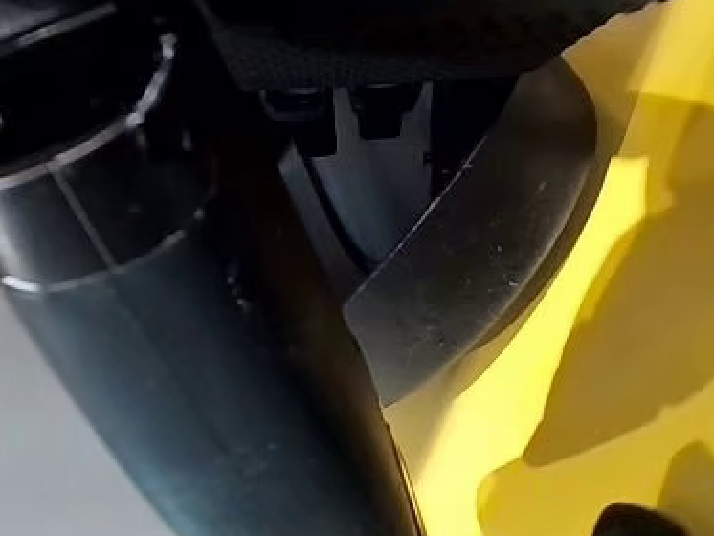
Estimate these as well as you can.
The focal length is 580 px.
I want to know how far the spot at pixel (707, 288) is from the camera. In centimeters, please.
Answer:
That's 10.6 cm.
Estimate depth: the spot at pixel (538, 270). In centimeters, please.
Answer:
Approximately 13.6 cm.
How far away from the viewer does the spot at pixel (659, 525) sit? In centimeters, please.
Answer:
Its depth is about 9.6 cm.
If you stretched a string from the spot at pixel (334, 502) straight to the spot at pixel (538, 270), how long would it be? In centimeters, please.
Answer:
approx 8.2 cm
does the spot at pixel (693, 219) exceed 5.3 cm in distance from the camera
(yes/no)
Answer:
Yes
Which is further off, the spot at pixel (334, 502) or the spot at pixel (567, 362)?
Answer:
The spot at pixel (567, 362) is further.
Depth to the spot at pixel (623, 173), please. In centimeters, please.
Answer:
12.6 cm or so.
